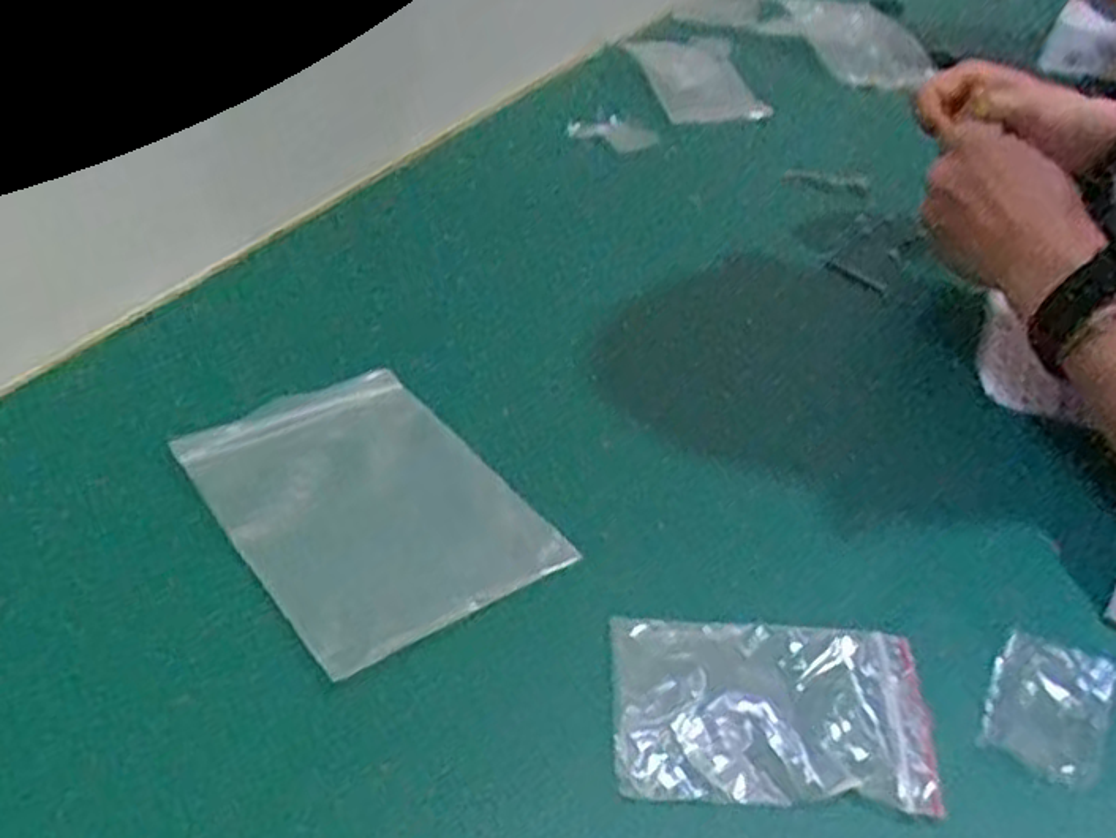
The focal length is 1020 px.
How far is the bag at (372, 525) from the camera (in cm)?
46.1
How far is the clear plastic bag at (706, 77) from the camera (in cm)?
85.3
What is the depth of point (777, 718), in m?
0.372
